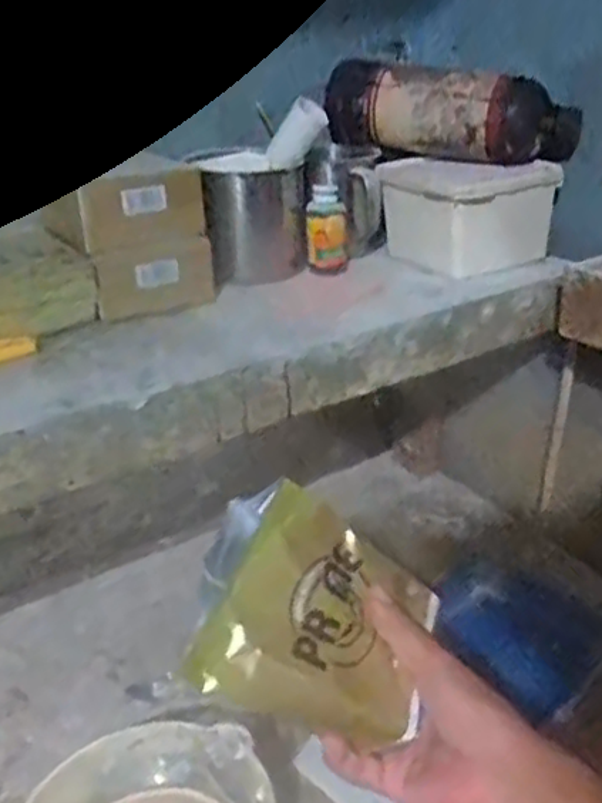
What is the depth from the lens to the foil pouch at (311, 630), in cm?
50.3
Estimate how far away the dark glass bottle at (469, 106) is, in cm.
80.9
